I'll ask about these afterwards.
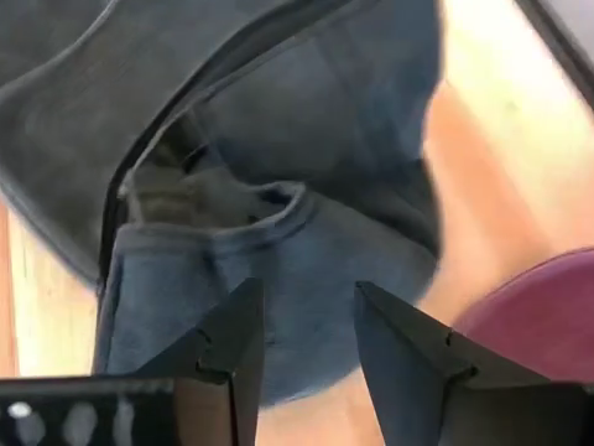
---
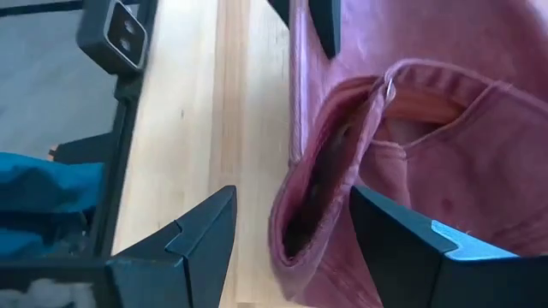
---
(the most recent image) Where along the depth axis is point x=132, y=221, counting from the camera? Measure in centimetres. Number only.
21.5
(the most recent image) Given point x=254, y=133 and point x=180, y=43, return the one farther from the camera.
point x=180, y=43
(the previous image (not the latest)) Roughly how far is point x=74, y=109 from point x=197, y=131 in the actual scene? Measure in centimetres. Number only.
7.7
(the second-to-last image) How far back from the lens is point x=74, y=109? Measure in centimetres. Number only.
19.2
